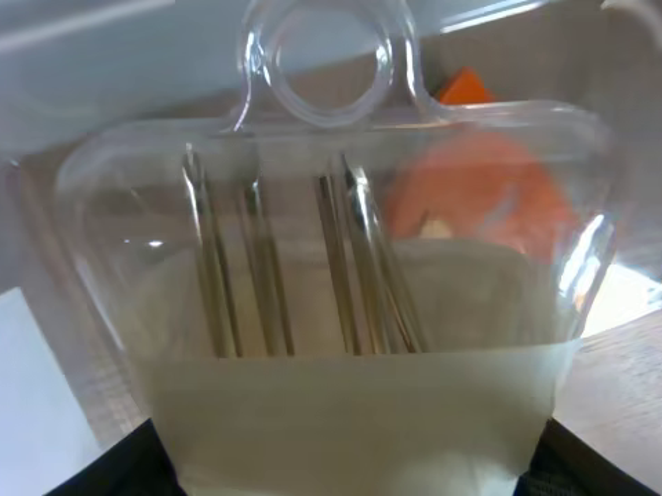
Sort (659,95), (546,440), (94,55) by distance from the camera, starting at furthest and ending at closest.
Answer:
1. (659,95)
2. (94,55)
3. (546,440)

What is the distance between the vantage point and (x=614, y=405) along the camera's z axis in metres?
0.230

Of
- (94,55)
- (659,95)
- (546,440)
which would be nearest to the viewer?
(546,440)

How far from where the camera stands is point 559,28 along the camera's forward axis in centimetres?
18.9

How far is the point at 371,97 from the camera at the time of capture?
18.3 centimetres

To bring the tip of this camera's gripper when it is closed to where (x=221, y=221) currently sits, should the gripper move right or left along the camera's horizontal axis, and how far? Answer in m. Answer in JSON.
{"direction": "left", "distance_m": 0.049}

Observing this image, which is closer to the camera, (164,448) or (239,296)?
(164,448)

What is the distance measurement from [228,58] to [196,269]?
8.6 cm

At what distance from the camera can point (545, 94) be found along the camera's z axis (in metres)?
0.193

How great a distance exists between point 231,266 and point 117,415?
0.280 ft

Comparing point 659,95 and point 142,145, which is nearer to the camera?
point 142,145

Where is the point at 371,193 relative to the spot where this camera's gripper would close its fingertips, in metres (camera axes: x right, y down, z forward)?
(0.013, -0.057, 0.092)

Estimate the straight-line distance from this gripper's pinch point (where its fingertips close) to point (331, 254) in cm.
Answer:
10.1

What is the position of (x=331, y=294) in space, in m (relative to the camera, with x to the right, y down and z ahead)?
(0.001, 0.020, 0.193)

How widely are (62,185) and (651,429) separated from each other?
0.314 m

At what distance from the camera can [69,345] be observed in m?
0.193

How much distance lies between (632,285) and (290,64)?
0.642ft

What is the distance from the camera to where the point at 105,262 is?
0.187 metres

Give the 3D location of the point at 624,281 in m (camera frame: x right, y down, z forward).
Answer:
(0.147, 0.017, 0.216)

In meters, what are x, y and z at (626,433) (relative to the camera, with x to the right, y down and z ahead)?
(0.162, 0.102, 0.235)

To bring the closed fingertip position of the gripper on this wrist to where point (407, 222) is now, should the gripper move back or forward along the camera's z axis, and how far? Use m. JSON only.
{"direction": "forward", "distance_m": 0.094}

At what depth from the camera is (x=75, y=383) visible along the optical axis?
0.197 meters

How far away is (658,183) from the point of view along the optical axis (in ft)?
0.681

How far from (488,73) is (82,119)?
16.6 cm

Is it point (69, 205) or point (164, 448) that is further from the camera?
point (69, 205)

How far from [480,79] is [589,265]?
10.4 centimetres

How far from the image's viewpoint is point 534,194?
7.63 inches
